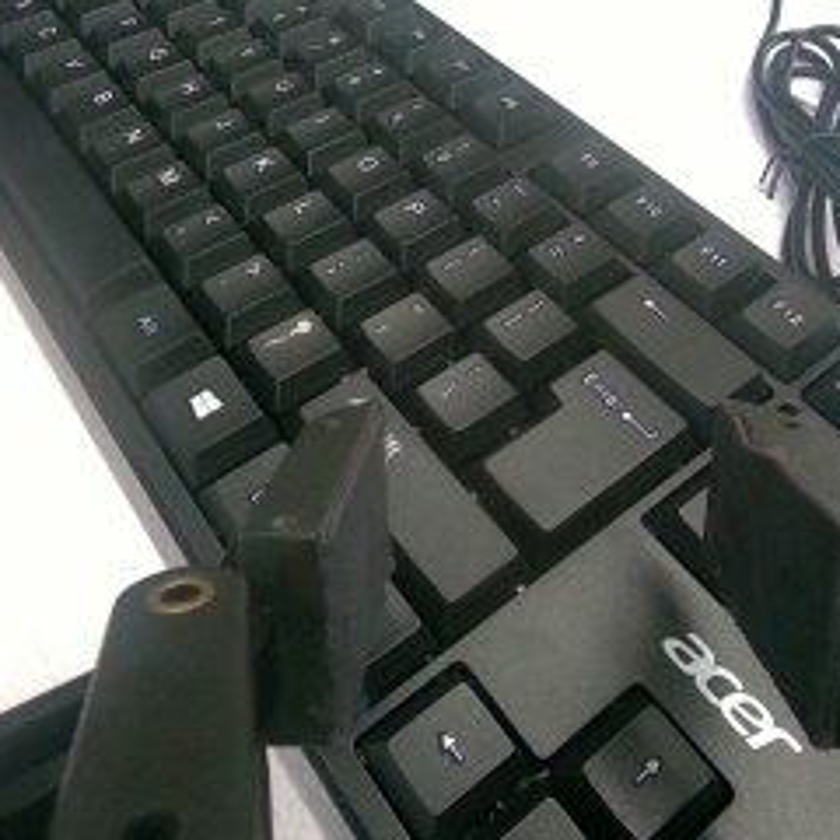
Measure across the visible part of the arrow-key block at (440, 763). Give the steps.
Physical size ~ 1.7 cm
Edges: (393, 800), (495, 721)
Size in the image = sqrt((495 - 393)**2 + (800 - 721)**2) = 129 px
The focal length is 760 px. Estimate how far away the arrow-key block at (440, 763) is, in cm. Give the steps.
Distance from the camera = focal length * physical size / size in the image = 760 * 1.7 / 129 = 10.0 cm
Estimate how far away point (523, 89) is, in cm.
18.5
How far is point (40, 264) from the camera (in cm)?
16.0
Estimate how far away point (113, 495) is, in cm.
14.7
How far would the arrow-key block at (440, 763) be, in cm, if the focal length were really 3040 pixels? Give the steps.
Distance from the camera = focal length * physical size / size in the image = 3040 * 1.7 / 129 = 40.1 cm
